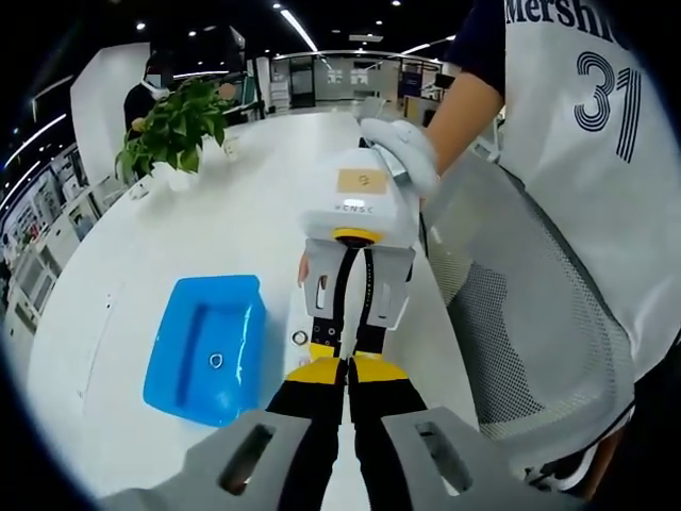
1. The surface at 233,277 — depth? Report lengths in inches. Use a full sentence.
The surface at 233,277 lies at roughly 9.4 in from the camera.
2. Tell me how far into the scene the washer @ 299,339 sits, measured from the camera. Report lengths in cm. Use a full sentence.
The range from the camera to the washer @ 299,339 is 24.0 cm.
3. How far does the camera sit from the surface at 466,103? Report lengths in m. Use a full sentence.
In this image, the depth of the surface at 466,103 is roughly 0.185 m.
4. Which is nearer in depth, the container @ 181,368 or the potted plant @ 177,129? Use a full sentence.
Weighing the container @ 181,368 against the potted plant @ 177,129 for camera distance, the nearer is the container.
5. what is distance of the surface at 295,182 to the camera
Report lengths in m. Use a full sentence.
Looking through the camera, the surface at 295,182 is about 0.523 m away.
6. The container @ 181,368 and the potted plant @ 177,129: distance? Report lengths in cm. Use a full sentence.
The potted plant @ 177,129 lies at a distance from the container @ 181,368 of about 52.3 cm.
